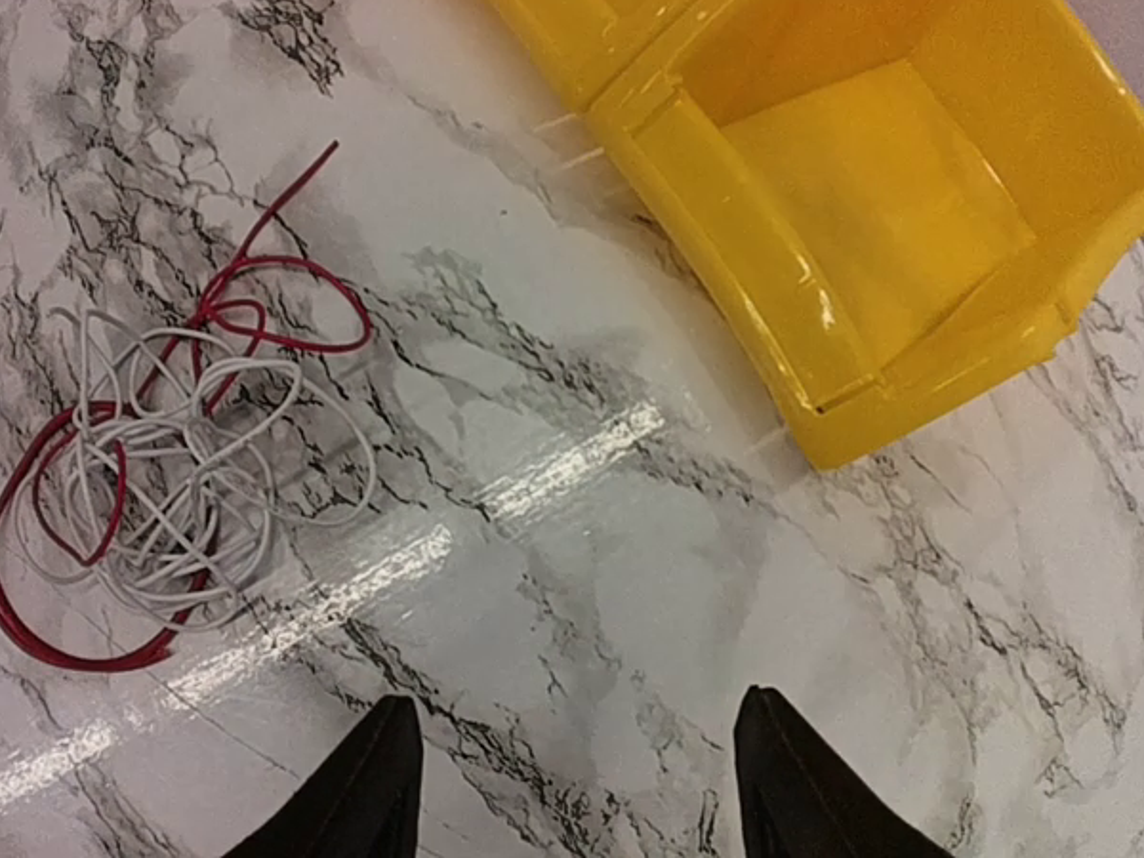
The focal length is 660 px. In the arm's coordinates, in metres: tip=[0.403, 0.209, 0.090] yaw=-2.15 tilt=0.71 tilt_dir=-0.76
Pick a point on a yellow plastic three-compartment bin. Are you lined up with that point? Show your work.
Yellow plastic three-compartment bin: pixel (898, 161)
Going straight down, the gripper lands at: (535, 657)
Error right in the picture ≈ 0.138 m
Error up in the picture ≈ 0.167 m
Picture right, in the arm's axes = (cos(yaw), sin(yaw)) = (cos(-2.15), sin(-2.15)) = (-0.547, -0.837)
Picture up, in the arm's axes = (-sin(yaw), cos(yaw)) = (0.837, -0.547)
Move = error right × picture right + error up × picture up = 0.138 × (-0.547, -0.837) + 0.167 × (0.837, -0.547) = (0.064, -0.207) m
Goal = tip + move = (0.403, 0.209) + (0.064, -0.207) = (0.467, 0.002) m
Distance to move = √(0.064² + (-0.207)²) = 0.217 m
Lined up (within 0.02 m)? 0.217 ≥ 0.02, so no
